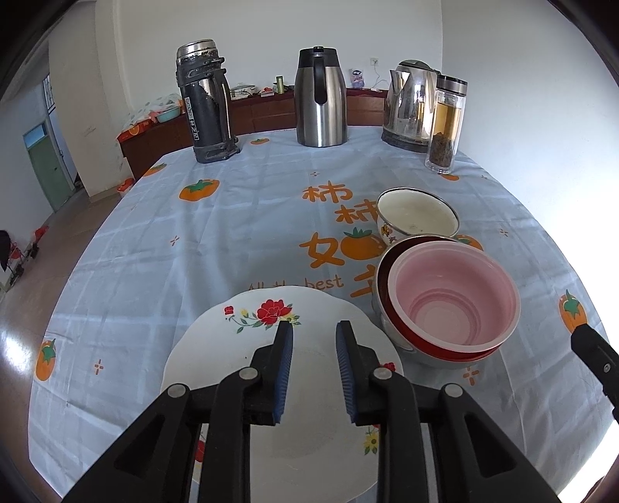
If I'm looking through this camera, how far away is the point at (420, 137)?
approx. 49.3 centimetres
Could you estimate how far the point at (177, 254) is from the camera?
approx. 29.8 centimetres
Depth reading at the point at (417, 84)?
approx. 40.6 centimetres
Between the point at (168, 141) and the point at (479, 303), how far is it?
approx. 269.3 centimetres
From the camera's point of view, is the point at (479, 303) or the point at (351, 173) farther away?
the point at (351, 173)
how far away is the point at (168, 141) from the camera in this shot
approx. 186.6 centimetres
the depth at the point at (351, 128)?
approx. 64.7 centimetres
